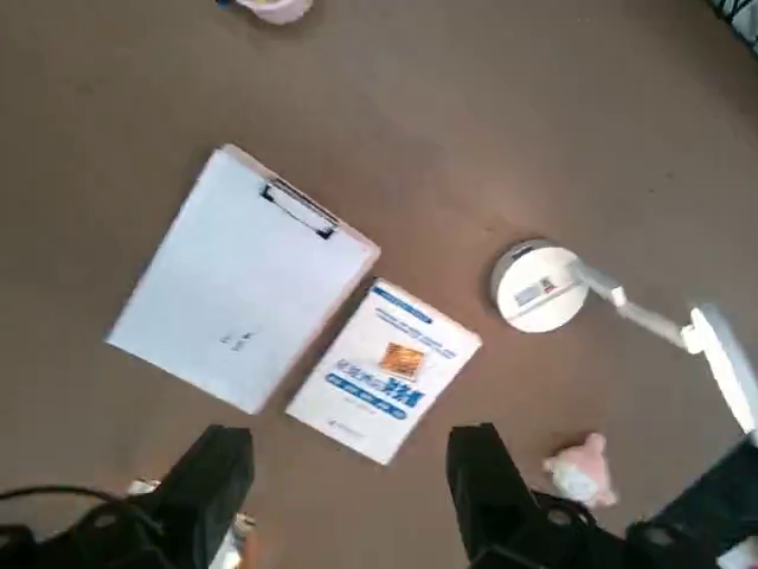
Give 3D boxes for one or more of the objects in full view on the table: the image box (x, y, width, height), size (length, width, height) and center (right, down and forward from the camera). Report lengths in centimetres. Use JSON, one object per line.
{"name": "white book", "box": [287, 279, 194, 186], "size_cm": [24.6, 17.1, 1.8], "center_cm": [0.5, 12.8, 64.0]}

